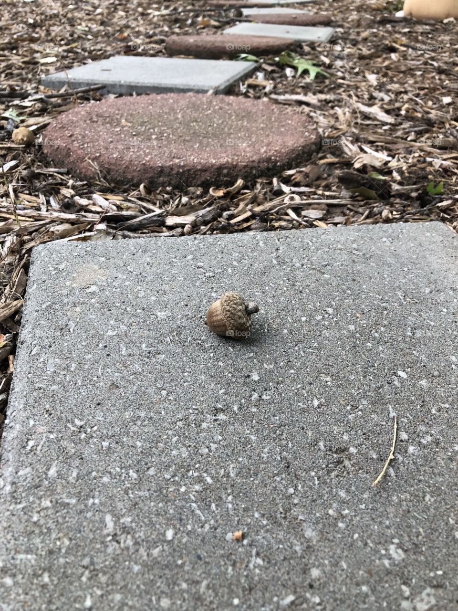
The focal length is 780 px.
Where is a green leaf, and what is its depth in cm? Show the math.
Position in the image: (300, 64)
Edge pixels: (279, 55), (328, 76)
Size in the image = sqrt((328 - 279)**2 + (76 - 55)**2) = 53 px
Physical size ~ 7.3 cm
Depth = focal length * physical size / size in the image = 780 * 7.3 / 53 = 107.4 cm
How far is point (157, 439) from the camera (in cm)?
53.7
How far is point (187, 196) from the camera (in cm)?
76.3
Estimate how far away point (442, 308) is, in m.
0.622
